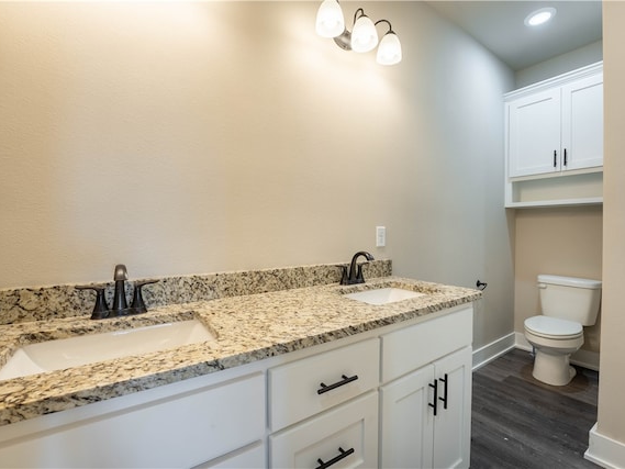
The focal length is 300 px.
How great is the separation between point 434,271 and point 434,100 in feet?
3.89

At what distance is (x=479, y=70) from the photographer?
2392 millimetres

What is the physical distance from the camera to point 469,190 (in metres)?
2.33

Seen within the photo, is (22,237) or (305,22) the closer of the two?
(22,237)

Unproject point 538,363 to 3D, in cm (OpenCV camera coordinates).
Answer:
(171, 97, 224)

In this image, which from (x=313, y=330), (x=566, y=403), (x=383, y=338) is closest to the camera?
(x=313, y=330)

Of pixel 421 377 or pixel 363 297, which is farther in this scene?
pixel 363 297

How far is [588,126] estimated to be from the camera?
2.18 meters

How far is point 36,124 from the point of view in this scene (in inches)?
35.4

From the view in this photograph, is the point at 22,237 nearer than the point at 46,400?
No

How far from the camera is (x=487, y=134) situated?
2.48 metres

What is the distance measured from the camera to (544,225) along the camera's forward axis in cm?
267

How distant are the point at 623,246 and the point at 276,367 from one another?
67.9 inches

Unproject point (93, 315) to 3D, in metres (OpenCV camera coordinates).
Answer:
(-0.68, 0.25, 0.92)

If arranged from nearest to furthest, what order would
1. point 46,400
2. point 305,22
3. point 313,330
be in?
point 46,400 < point 313,330 < point 305,22

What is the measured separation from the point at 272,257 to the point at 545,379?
2300 mm

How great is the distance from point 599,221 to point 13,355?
3456 mm

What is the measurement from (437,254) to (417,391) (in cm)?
118

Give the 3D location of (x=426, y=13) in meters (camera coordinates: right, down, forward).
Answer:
(0.77, -1.48, 1.98)

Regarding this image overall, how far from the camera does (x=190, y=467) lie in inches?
25.0

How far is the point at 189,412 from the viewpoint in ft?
2.07

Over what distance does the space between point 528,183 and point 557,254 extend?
26.5 inches

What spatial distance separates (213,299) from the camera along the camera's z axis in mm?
1167
